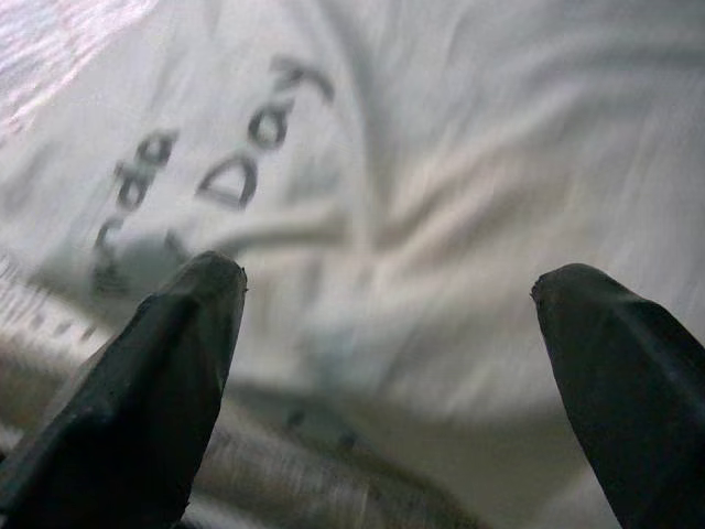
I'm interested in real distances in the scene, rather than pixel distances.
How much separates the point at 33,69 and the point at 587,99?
533 millimetres

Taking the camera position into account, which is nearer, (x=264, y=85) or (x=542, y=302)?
(x=542, y=302)

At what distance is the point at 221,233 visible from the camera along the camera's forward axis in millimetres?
152

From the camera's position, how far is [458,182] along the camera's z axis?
0.440 feet

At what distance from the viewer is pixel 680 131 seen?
0.429 ft

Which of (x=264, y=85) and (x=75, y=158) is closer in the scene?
(x=264, y=85)

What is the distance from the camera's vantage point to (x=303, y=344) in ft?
0.456

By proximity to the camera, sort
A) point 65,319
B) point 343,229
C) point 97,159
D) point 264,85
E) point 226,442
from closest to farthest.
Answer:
point 343,229, point 264,85, point 97,159, point 226,442, point 65,319

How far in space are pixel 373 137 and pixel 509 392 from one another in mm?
86

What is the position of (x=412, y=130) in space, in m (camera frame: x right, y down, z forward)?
(0.018, -0.042, 0.142)

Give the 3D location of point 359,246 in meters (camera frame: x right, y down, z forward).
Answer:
(0.002, -0.005, 0.137)

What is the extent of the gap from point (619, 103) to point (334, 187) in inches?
3.55

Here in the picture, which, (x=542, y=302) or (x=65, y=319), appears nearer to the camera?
(x=542, y=302)

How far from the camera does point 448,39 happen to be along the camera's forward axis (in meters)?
0.153

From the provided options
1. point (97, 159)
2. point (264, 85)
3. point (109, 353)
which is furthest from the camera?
point (97, 159)

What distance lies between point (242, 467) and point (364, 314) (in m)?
0.143

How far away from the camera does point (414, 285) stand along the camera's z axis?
127mm

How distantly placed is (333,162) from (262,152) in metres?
0.027

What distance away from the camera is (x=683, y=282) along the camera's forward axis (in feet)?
0.370

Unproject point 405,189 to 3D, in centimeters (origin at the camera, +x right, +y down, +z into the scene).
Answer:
(1.6, -2.2, 13.7)

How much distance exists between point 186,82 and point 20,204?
0.425 feet

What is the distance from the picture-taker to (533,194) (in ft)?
0.422

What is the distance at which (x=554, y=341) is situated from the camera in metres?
0.095
